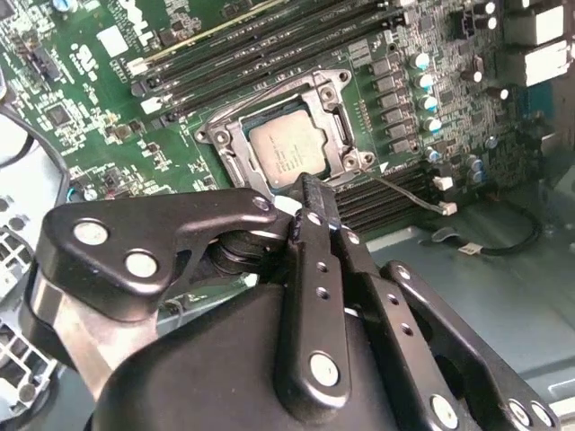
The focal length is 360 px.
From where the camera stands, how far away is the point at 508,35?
205 mm

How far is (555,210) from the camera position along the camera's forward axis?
21.0 cm

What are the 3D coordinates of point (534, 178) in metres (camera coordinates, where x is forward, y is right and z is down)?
(0.255, 0.180, -0.026)

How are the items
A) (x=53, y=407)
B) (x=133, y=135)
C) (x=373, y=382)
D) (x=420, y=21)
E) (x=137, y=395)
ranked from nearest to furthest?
(x=137, y=395) → (x=373, y=382) → (x=420, y=21) → (x=133, y=135) → (x=53, y=407)

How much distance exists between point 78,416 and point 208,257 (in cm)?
21.3

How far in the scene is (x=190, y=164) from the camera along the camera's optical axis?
0.24m

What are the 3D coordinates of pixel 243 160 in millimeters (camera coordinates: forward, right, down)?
(230, -27, -34)

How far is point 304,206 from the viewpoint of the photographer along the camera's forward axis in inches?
5.50

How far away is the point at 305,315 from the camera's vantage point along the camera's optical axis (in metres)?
0.07

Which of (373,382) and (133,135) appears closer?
(373,382)

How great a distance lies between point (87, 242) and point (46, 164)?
0.22 metres

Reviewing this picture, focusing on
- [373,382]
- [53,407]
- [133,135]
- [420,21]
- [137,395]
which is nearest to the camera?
[137,395]

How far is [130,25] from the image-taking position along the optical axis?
19.7 cm

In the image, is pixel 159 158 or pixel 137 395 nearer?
pixel 137 395

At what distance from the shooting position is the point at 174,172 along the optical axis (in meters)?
0.24

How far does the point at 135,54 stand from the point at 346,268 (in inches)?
7.05

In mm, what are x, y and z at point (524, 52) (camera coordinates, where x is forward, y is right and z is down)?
(193, 130, -88)

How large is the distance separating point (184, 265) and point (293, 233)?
34 mm

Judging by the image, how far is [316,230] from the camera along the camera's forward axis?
0.377ft

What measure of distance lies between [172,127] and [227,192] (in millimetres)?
137

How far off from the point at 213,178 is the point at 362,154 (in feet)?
0.33

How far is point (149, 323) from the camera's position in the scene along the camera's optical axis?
0.232 feet
